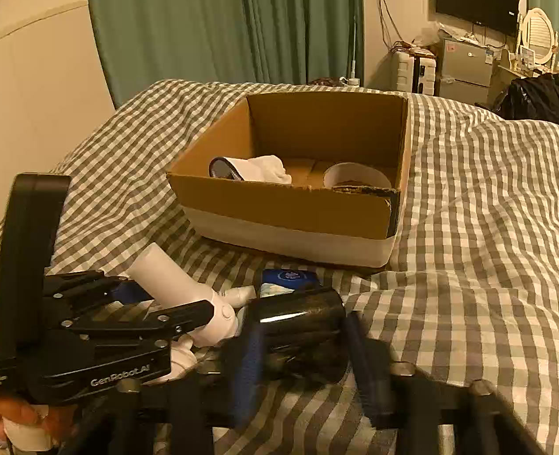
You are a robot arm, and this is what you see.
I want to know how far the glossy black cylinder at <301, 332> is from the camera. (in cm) 11.6 centimetres from the camera.
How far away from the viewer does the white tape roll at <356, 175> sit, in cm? About 32.3 centimetres from the camera.
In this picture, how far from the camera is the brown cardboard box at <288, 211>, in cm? Depth: 21.3 centimetres.
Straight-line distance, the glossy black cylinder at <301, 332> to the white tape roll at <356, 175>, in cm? About 25.0 centimetres apart.
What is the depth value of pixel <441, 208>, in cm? Roughly 27.3 centimetres.
